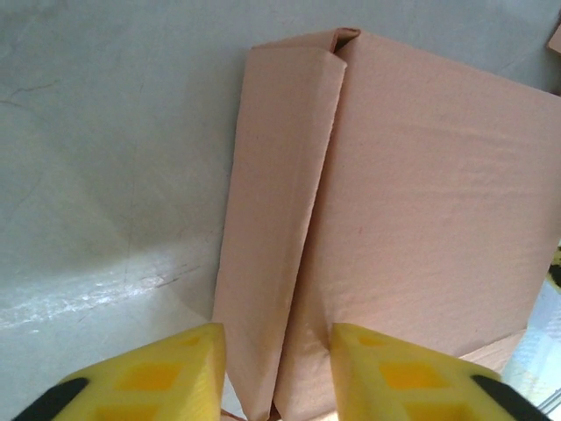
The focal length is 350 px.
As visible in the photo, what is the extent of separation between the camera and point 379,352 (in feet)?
0.24

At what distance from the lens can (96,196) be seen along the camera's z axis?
0.09 m

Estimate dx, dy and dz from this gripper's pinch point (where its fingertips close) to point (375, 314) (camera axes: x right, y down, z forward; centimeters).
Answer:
(2.9, -0.5, 0.8)

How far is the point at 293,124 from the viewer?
75mm

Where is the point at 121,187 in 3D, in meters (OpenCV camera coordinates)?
(-0.044, -0.007, 0.097)

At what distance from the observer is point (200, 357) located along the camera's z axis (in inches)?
2.78

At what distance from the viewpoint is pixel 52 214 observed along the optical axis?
0.09m

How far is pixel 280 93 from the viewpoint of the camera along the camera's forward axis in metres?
0.08

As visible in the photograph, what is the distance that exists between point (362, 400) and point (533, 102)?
106mm

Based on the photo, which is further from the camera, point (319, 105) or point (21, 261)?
point (21, 261)

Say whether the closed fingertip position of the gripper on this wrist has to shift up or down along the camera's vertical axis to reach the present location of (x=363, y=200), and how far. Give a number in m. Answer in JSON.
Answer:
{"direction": "up", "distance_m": 0.038}

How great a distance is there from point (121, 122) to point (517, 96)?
11.5 cm

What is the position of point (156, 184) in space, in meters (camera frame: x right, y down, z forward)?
(-0.035, -0.008, 0.102)

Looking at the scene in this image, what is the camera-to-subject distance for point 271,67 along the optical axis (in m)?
0.08

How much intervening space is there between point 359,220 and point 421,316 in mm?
54

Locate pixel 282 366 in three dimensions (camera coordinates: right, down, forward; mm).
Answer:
(2, 41, 90)

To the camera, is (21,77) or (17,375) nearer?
(21,77)

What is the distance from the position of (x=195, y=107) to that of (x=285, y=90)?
1.31 inches

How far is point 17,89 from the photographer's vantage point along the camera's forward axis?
0.08 m

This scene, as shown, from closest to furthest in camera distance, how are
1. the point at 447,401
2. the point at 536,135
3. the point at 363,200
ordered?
the point at 447,401 < the point at 363,200 < the point at 536,135

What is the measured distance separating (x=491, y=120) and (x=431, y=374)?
7.4cm

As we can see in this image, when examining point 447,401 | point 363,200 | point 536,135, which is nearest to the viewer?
point 447,401

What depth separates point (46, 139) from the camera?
0.08m

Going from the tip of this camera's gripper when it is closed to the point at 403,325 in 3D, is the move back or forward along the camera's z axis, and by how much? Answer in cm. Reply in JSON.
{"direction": "forward", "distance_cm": 1.9}

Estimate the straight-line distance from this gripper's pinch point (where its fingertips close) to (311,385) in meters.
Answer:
0.02

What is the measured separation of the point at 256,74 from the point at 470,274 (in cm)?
10.1
